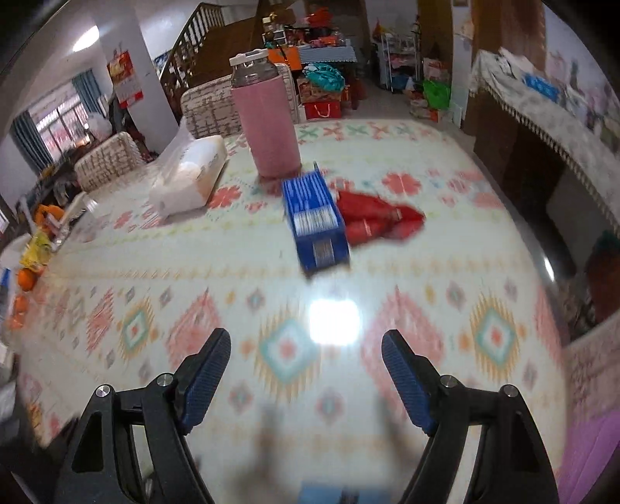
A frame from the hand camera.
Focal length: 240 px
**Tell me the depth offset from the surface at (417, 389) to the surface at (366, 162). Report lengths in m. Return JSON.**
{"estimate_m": 0.246}

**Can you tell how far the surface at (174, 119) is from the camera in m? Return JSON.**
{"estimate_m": 2.191}

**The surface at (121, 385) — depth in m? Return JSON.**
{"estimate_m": 0.178}

